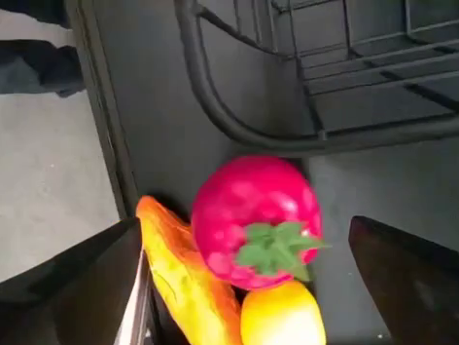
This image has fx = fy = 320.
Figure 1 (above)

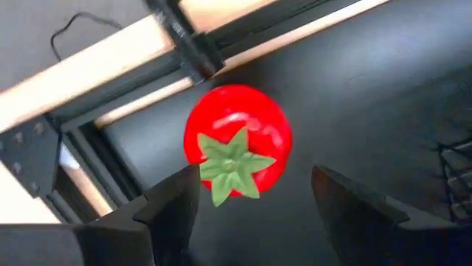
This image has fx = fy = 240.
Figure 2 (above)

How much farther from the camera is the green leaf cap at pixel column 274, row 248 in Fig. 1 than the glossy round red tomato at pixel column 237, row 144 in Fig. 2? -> 27mm
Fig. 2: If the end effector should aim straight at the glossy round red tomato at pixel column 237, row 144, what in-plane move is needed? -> left: 10mm, up: 10mm
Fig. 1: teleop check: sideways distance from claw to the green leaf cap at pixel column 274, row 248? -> right: 14mm
